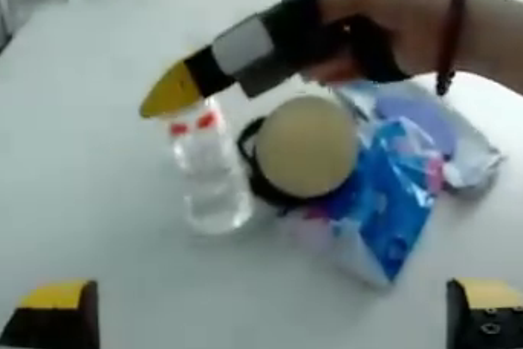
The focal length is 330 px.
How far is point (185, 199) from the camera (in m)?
0.26
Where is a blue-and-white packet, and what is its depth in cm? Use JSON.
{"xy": [378, 215], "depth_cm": 22.1}
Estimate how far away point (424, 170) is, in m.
0.25
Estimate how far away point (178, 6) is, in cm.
68.0
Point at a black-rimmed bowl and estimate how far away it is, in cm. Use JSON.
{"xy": [303, 149], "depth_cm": 22.5}
